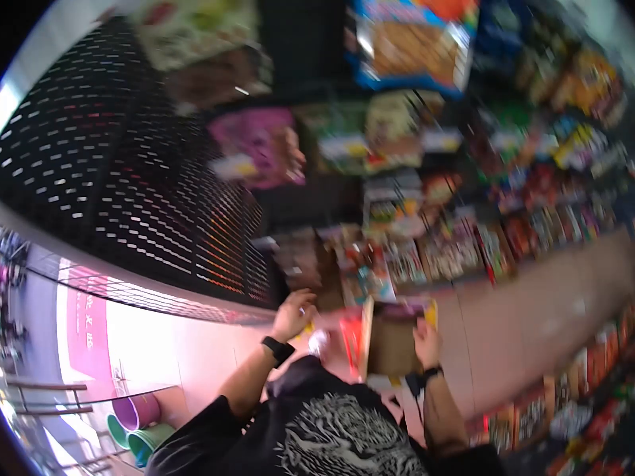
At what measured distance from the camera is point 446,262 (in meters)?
1.330

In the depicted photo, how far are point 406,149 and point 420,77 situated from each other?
29.4 cm

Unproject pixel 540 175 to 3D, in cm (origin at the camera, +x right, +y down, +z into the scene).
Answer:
(91.5, -27.4, 66.7)

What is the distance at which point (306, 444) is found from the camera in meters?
0.235

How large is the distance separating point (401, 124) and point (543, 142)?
569 millimetres

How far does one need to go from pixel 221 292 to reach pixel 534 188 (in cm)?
127.7

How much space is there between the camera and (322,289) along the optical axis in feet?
4.119

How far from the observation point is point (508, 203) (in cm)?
82.9

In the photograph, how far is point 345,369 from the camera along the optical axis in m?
1.257

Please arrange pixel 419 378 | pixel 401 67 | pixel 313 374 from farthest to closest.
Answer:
1. pixel 313 374
2. pixel 419 378
3. pixel 401 67

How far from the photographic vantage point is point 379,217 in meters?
0.764

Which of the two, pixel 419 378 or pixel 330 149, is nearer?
pixel 330 149

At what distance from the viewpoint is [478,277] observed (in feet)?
4.273

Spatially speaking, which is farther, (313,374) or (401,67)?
(313,374)

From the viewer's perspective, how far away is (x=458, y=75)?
0.846 feet

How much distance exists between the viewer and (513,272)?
1.299 meters

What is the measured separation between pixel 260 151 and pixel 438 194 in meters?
0.614

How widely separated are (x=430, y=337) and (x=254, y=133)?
64.8 centimetres

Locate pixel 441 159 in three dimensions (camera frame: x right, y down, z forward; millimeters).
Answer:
(376, -246, 653)

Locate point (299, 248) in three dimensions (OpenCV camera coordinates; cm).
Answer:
(-7.2, 4.3, 99.4)

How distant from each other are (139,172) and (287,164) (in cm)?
36.4

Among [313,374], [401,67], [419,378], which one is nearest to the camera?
[401,67]
